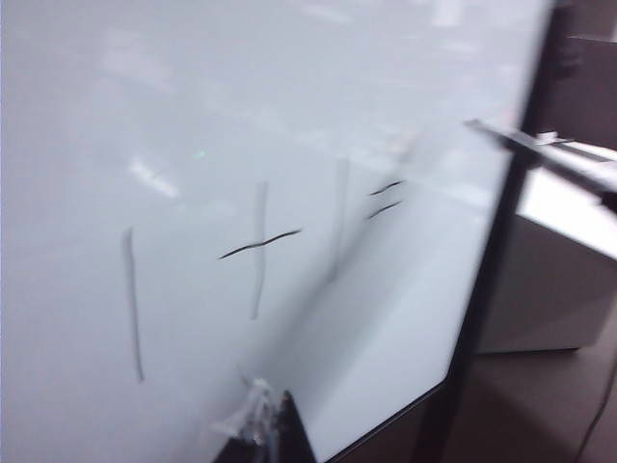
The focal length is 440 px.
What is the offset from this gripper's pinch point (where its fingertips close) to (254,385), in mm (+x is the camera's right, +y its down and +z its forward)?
(-41, 88, 266)

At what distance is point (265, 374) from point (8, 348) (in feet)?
0.633

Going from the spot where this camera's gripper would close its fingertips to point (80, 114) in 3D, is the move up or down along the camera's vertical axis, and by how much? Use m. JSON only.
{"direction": "up", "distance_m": 0.090}

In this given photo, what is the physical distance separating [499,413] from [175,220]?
1.474 metres

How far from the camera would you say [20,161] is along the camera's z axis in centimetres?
18.7

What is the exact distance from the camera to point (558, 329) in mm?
1639

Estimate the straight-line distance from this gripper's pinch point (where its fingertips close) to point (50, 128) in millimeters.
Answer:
163

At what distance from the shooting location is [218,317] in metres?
0.303

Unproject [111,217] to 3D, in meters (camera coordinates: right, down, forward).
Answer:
(-0.104, -0.008, 0.224)

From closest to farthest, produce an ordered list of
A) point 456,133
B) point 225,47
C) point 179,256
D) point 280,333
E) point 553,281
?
point 225,47 < point 179,256 < point 280,333 < point 456,133 < point 553,281

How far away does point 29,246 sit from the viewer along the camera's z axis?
20.3 centimetres

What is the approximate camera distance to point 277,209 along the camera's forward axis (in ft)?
0.970

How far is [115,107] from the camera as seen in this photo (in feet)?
0.666

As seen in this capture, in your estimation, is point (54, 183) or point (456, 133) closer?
point (54, 183)

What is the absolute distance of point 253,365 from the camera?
0.348 meters

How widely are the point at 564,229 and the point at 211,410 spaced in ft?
2.756

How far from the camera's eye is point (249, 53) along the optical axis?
0.236 m

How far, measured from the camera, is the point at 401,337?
497mm

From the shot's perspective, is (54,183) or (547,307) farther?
(547,307)

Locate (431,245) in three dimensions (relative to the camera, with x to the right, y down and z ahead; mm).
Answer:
(118, 13, 452)

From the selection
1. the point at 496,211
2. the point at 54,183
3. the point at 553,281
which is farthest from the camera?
the point at 553,281

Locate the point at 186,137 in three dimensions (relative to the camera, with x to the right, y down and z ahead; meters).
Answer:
(-0.069, -0.050, 0.232)

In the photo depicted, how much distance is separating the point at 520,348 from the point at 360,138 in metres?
1.617

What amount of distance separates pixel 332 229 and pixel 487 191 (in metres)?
0.229

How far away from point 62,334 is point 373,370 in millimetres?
337

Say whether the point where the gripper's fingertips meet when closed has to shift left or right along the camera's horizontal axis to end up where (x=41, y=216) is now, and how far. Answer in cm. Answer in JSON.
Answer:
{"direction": "left", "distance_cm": 11.6}
